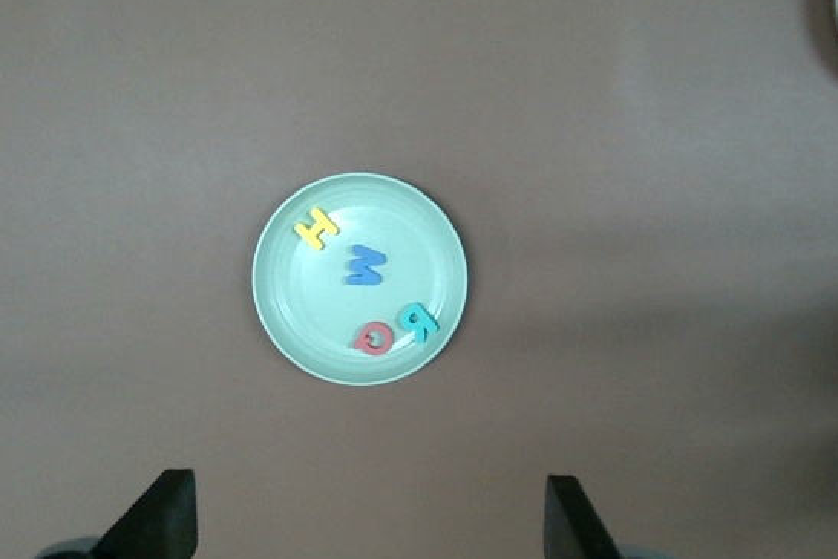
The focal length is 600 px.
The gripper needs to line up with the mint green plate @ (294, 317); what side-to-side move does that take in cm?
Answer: left: 9.9
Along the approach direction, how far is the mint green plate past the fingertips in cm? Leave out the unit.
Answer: 40.2
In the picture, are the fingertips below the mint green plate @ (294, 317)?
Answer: yes
